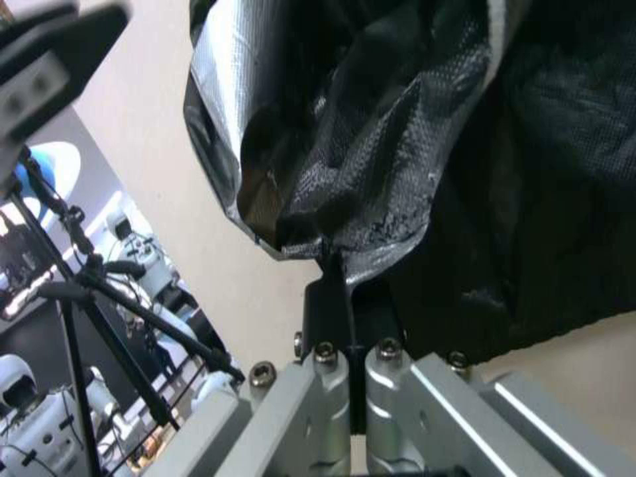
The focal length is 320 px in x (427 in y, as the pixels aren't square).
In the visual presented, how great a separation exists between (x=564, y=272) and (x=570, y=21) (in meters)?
0.11

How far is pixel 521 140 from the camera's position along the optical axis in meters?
0.19

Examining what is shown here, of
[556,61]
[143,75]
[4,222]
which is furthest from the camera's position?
[4,222]

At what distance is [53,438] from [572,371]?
163.0 cm

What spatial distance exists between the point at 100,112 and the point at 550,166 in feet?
2.05

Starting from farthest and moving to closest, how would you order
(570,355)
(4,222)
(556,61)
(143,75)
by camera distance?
(4,222)
(143,75)
(570,355)
(556,61)

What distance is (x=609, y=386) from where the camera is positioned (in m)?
0.29

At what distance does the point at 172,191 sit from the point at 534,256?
48.9 cm

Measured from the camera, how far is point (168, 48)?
0.39 m

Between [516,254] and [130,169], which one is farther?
[130,169]

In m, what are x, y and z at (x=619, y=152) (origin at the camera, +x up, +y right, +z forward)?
(0.035, 0.158, 0.169)

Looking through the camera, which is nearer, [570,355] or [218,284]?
[570,355]

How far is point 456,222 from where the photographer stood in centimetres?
22.2

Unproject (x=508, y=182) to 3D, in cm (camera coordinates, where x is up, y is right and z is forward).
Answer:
(2.7, 11.8, 20.1)

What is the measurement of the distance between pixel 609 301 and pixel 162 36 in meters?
0.47

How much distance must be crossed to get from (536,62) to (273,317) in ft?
1.35

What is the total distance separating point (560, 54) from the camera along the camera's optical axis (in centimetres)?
17.7

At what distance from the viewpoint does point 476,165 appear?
21.0 cm

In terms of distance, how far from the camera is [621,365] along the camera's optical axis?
28.3 cm

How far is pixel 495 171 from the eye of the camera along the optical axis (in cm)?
20.5

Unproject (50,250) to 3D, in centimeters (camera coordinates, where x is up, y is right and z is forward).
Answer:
(-2.1, -73.2, 86.3)

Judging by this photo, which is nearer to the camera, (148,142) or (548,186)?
(548,186)

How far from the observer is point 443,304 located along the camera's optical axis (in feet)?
0.79
